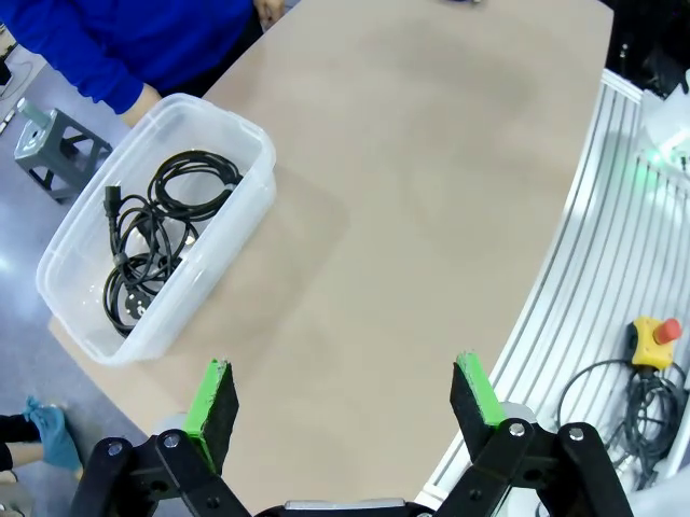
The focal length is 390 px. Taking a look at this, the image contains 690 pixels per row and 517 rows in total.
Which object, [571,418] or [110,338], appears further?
[571,418]

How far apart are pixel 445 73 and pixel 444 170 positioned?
0.635 ft

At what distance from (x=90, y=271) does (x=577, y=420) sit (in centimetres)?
79.8

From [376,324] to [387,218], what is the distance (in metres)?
0.141

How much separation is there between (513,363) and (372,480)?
0.998 feet

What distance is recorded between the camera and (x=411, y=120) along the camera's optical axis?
0.550m

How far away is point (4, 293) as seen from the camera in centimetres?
157.9

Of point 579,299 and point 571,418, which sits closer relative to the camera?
point 571,418

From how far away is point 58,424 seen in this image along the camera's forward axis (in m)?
1.263

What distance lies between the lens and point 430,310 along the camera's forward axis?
46.6 cm

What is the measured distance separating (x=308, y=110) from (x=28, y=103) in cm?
155.4

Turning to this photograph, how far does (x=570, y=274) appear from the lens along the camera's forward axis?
0.603 metres

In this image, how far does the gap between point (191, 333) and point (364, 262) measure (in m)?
0.248

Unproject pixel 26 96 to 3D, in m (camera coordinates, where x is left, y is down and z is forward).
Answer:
(2.432, -1.319, 2.070)

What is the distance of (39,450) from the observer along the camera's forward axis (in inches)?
43.38

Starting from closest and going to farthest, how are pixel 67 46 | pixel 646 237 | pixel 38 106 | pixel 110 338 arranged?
pixel 110 338 < pixel 67 46 < pixel 646 237 < pixel 38 106

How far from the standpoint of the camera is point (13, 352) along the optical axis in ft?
4.837

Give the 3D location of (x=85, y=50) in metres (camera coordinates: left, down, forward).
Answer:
(0.459, -0.389, 0.510)

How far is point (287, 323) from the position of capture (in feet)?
1.572

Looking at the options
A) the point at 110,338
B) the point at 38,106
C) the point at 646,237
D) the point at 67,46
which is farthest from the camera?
the point at 38,106

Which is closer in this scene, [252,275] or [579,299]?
[252,275]

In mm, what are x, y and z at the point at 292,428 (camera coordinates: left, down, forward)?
(60, 193, 441)

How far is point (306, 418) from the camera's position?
44.3 centimetres
